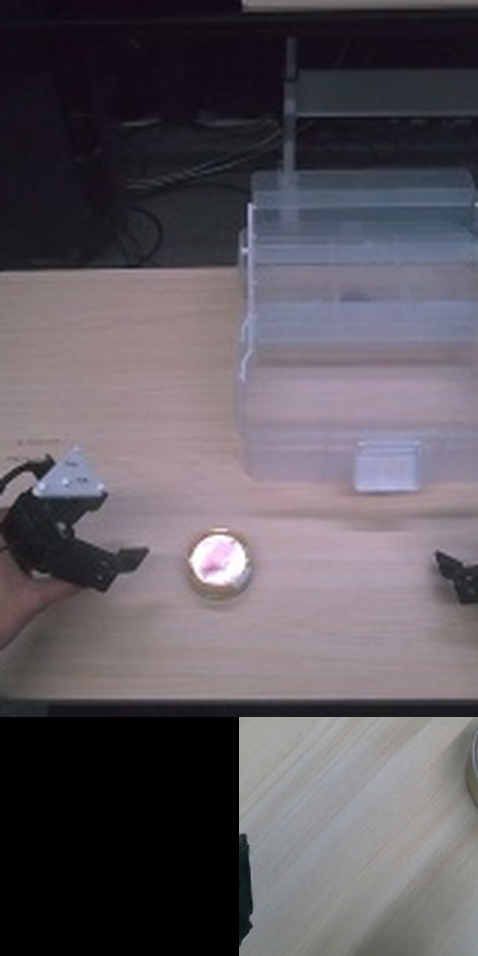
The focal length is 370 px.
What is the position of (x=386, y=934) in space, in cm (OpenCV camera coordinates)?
(1.1, 3.9, 14.5)

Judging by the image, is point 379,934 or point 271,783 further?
point 271,783

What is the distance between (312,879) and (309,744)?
2.67 inches

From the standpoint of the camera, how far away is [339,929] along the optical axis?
0.477ft

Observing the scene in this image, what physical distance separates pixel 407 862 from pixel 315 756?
0.067 meters

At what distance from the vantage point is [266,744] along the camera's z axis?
177mm

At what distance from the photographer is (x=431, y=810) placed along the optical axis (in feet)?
0.547

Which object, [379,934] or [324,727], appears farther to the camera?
[324,727]

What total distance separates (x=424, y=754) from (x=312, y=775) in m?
0.056

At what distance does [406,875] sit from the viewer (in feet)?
0.507

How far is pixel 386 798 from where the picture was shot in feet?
0.551

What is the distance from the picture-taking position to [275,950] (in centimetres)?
14.2

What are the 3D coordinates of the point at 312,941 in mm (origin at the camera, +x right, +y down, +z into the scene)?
(-18, 41, 143)

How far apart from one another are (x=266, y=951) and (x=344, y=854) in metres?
0.050

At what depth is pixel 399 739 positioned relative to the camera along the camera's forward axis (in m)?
0.181

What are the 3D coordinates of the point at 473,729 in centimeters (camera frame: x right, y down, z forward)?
(5.9, -5.5, 18.6)

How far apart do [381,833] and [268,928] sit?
0.201 ft

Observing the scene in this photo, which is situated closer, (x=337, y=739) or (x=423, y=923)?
(x=423, y=923)

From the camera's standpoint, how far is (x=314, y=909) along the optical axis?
0.148m

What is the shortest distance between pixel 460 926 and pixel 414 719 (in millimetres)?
105

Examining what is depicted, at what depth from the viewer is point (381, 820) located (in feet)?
0.537
